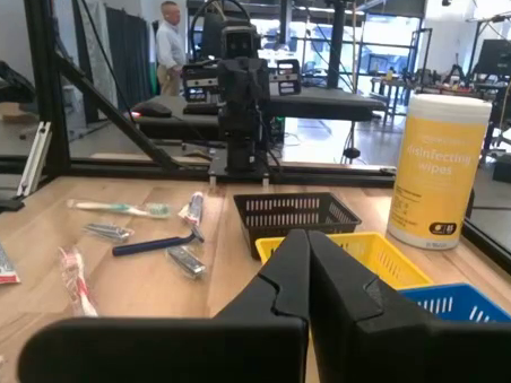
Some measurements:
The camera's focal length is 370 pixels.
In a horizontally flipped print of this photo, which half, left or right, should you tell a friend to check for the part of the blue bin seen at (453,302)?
Left
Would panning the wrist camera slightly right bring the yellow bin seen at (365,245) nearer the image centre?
Yes
